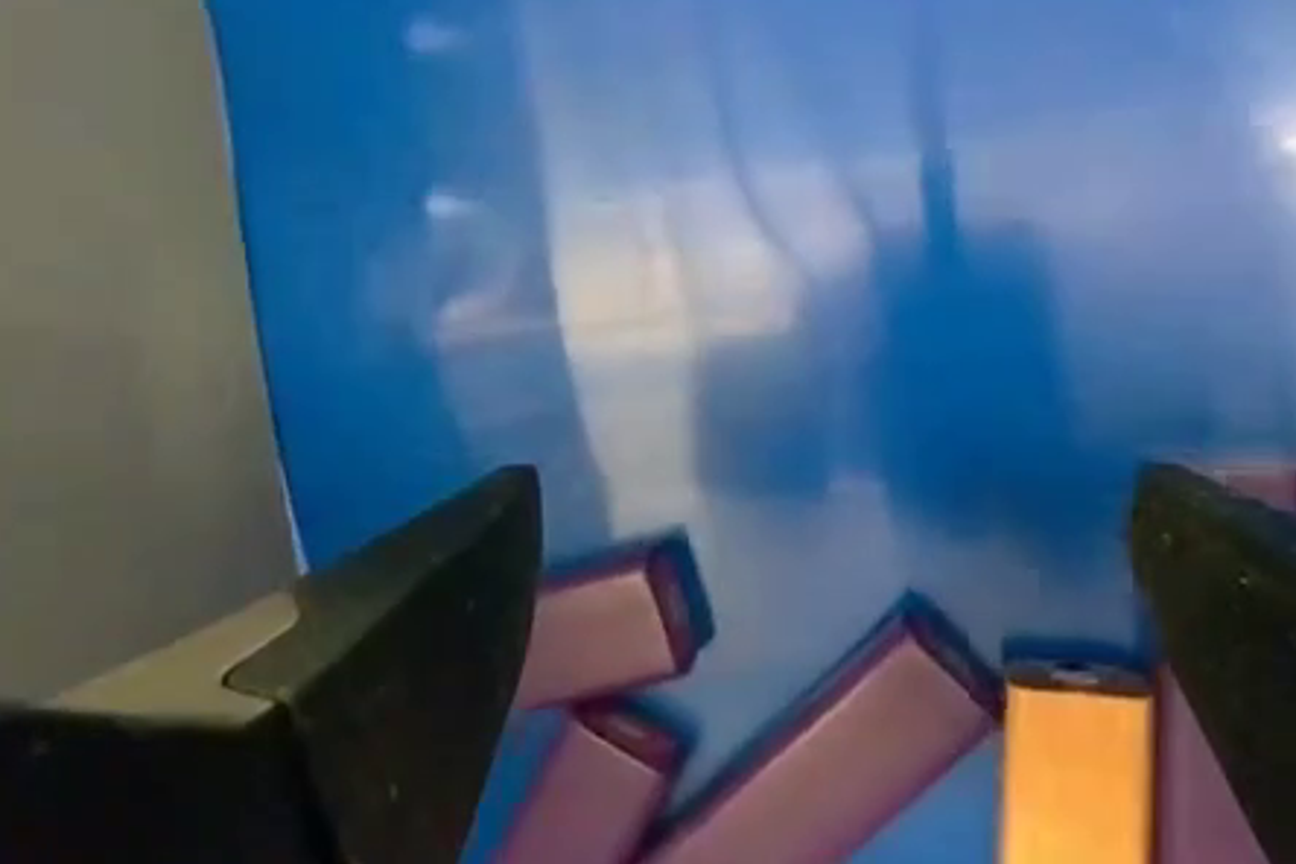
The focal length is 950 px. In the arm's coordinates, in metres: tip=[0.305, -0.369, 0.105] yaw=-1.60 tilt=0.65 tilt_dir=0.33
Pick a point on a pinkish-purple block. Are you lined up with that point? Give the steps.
Pinkish-purple block: pixel (620, 620)
Where the gripper would land, going straight down: (918, 539)
Error right in the image ≈ -0.056 m
Error up in the image ≈ -0.015 m
Image right, in the arm's axes = (cos(yaw), sin(yaw)) = (cos(-1.60), sin(-1.60)) = (-0.029, -1.000)
Image up, in the arm's axes = (-sin(yaw), cos(yaw)) = (1.000, -0.029)
Move = error right × image right + error up × image up = -0.056 × (-0.029, -1.000) + (-0.015) × (1.000, -0.029) = (-0.013, 0.056) m
Goal = tip + move = (0.305, -0.369) + (-0.013, 0.056) = (0.292, -0.313) m
Distance to move = √((-0.013)² + 0.056²) = 0.057 m
Lined up (within 0.02 m)? 0.057 ≥ 0.02, so no
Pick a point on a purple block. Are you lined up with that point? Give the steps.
Purple block: pixel (897, 713)
Where the gripper would land, going straight down: (918, 539)
Error right in the image ≈ -0.005 m
Error up in the image ≈ -0.031 m
Image right, in the arm's axes = (cos(yaw), sin(yaw)) = (cos(-1.60), sin(-1.60)) = (-0.029, -1.000)
Image up, in the arm's axes = (-sin(yaw), cos(yaw)) = (1.000, -0.029)
Move = error right × image right + error up × image up = -0.005 × (-0.029, -1.000) + (-0.031) × (1.000, -0.029) = (-0.031, 0.006) m
Goal = tip + move = (0.305, -0.369) + (-0.031, 0.006) = (0.274, -0.363) m
Distance to move = √((-0.031)² + 0.006²) = 0.032 m
Lined up (within 0.02 m)? 0.032 ≥ 0.02, so no
